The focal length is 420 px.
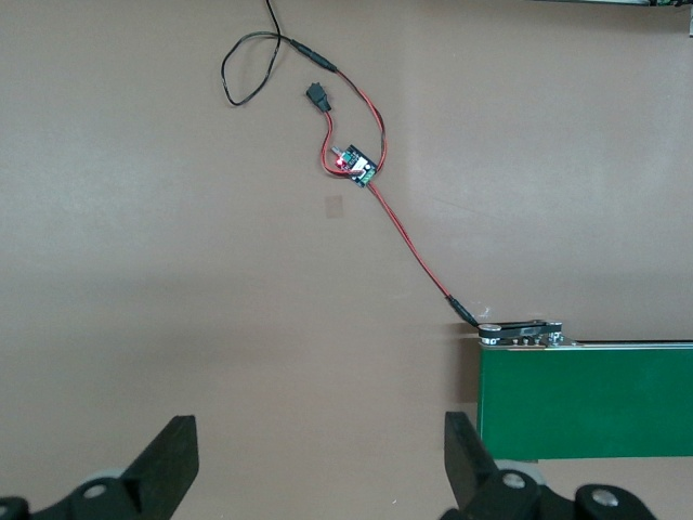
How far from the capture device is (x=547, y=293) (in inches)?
23.51

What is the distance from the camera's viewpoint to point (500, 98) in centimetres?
56.7

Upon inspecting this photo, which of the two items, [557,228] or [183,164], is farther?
[557,228]

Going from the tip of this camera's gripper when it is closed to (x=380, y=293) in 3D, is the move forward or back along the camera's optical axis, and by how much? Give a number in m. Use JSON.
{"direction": "forward", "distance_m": 0.420}

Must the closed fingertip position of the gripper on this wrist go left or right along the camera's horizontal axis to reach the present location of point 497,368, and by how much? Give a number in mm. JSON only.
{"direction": "right", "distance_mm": 199}

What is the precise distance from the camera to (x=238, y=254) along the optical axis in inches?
22.38

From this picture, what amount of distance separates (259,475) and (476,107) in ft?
1.962

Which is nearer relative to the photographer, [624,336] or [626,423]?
[626,423]

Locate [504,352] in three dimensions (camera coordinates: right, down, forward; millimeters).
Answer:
(196, 112, 531)

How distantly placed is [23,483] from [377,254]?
23.07 inches

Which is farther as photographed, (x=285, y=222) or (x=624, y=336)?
(x=624, y=336)

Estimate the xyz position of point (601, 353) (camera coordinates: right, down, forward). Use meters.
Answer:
(0.325, 0.115, 0.538)

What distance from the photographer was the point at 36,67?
0.531 m

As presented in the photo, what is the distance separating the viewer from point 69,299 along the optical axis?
561mm

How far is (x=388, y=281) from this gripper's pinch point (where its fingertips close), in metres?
0.425

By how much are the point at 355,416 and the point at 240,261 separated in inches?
10.72

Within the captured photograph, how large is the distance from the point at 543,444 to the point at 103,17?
789mm

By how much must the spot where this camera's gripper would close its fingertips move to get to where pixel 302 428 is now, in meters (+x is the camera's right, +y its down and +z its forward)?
(-0.057, 0.171, 0.432)

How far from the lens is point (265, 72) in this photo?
54.8cm

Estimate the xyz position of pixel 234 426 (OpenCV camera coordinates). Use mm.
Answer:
(-163, 228, 590)

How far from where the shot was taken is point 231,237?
0.566 metres

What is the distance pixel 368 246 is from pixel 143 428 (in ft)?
1.328

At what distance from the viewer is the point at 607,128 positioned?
1.900ft

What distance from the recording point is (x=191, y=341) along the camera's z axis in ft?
1.889

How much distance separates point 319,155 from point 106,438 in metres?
0.491
